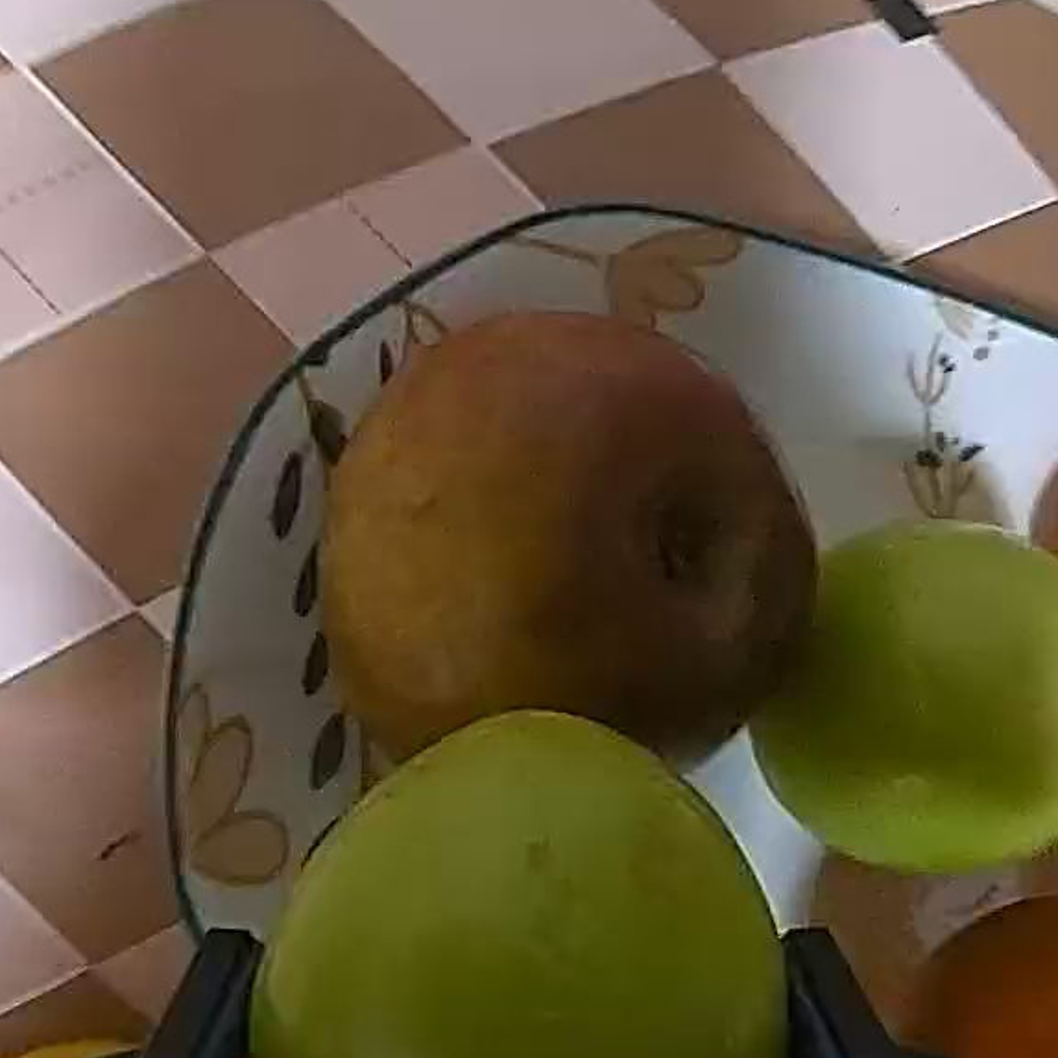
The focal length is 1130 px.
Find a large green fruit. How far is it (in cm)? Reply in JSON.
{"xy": [525, 977], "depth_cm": 8.2}
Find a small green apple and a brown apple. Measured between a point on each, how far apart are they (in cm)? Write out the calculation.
Small green apple: at (946, 726), depth ≈ 14.1 cm
Brown apple: at (567, 519), depth ≈ 12.2 cm
Difference in the image plane ≈ 5.6 cm
Depth difference = 14.1 - 12.2 = 1.9 cm
Total distance = sqrt(difference in the image plane^2 + depth difference^2) = sqrt(5.6^2 + 1.9^2) = 5.9 cm
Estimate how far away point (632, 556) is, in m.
0.124
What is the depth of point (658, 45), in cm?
19.3
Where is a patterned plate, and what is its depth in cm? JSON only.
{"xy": [894, 394], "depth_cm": 18.7}
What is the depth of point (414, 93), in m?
0.183
